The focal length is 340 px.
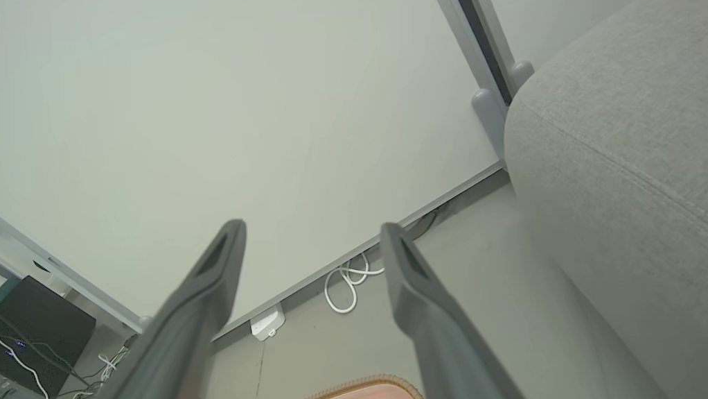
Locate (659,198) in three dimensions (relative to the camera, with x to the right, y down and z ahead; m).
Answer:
(0.197, -0.001, 0.233)

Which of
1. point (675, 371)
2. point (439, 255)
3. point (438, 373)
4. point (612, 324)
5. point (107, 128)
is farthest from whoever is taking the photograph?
point (439, 255)

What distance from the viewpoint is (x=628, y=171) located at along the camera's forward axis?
0.26 meters

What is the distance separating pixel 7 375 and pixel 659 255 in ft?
6.73

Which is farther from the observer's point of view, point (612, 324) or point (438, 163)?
point (438, 163)

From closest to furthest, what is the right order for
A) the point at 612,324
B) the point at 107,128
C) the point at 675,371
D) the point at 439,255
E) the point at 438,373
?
the point at 438,373
the point at 675,371
the point at 612,324
the point at 107,128
the point at 439,255

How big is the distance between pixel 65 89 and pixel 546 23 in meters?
0.87

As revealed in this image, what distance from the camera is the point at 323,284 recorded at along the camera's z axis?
91.5cm

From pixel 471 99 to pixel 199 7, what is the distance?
51.1 centimetres

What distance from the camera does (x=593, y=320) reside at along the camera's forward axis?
0.51 meters

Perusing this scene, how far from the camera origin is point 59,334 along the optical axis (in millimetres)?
1474

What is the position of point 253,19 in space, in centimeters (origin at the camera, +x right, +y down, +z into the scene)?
(-16.7, -29.8, 55.4)

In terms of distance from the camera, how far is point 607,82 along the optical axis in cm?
31.2

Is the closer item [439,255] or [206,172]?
[206,172]

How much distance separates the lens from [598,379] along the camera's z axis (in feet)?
1.49

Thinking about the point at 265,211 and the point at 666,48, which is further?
the point at 265,211

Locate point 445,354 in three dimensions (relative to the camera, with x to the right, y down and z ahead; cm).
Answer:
(1.8, 3.0, 6.7)

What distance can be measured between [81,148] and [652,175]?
0.82 meters

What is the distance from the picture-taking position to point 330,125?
0.66 meters

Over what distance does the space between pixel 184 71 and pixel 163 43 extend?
0.05 meters

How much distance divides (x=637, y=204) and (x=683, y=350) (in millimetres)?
102

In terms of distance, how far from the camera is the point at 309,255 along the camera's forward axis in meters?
0.80

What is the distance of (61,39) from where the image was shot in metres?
0.52
